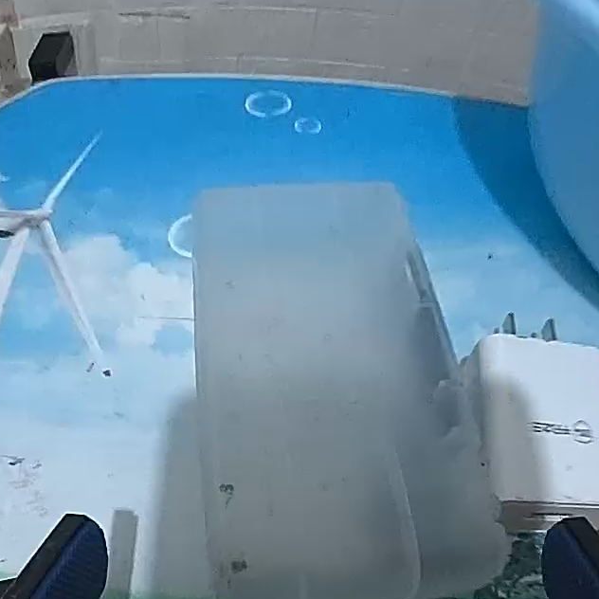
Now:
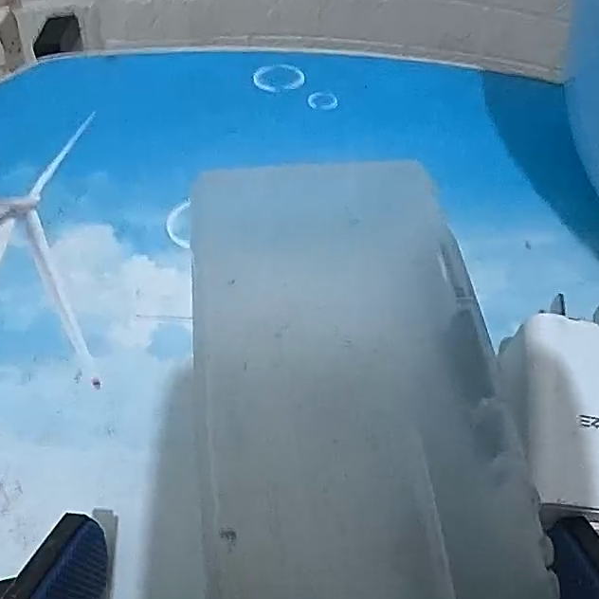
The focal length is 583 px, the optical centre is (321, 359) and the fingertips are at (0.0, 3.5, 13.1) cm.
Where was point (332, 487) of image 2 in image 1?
[315, 456]
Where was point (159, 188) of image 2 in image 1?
[160, 203]
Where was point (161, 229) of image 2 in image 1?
[163, 241]
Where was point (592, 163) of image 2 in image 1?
[551, 182]
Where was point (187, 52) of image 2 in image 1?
[183, 78]
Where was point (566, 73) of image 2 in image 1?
[531, 98]
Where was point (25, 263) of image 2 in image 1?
[39, 269]
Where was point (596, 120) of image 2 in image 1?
[554, 145]
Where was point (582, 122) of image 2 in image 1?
[542, 146]
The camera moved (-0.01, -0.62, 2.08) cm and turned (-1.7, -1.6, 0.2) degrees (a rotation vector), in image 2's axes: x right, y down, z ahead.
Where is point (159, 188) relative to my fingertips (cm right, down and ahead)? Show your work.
Same point in image 1: (160, 203)
Lens distortion: significant, but it mostly cancels in the depth
With the camera's turn undone = (160, 203) rotated by (1.7, 1.6, -0.2) degrees = (176, 186)
Parallax in x = 176 − 159 = 17 px
Pixels from centre = 176 − 321 = -145 px
Depth = (focal length × move right − pixels from centre × move ahead) ÷ parallax = (583 × (-0.01) − (-145) × 2.08) ÷ 17 = (-5.83 − (-301.6)) ÷ 17 = 295.77 ÷ 17 = 17.4 cm
Right of the camera ≈ -5.1 cm
Down from the camera ≈ -5.4 cm
From the fingertips = (right, down, depth) − fingertips = (-5.1, -5.4, 17.4) − (0.0, 3.5, 13.1) = (-5.1, -8.9, 4.3) cm
Between the fingers? no
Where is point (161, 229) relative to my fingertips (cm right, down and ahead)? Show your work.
Same point in image 1: (163, 241)
Lens distortion: small
With the camera's turn undone = (163, 241) rotated by (1.7, 1.6, -0.2) degrees = (179, 224)
Parallax in x = 179 − 161 = 18 px
Pixels from centre = 179 − 321 = -142 px
Depth = (focal length × move right − pixels from centre × move ahead) ÷ parallax = (583 × (-0.01) − (-142) × 2.08) ÷ 18 = (-5.83 − (-295.36)) ÷ 18 = 289.53 ÷ 18 = 16.1 cm
Right of the camera ≈ -4.6 cm
Down from the camera ≈ -3.7 cm
From the fingertips = (right, down, depth) − fingertips = (-4.6, -3.7, 16.1) − (0.0, 3.5, 13.1) = (-4.6, -7.2, 3.0) cm
Between the fingers? no
